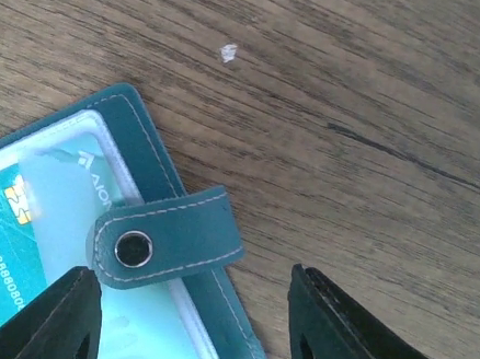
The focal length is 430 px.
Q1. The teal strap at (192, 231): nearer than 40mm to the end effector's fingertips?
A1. yes

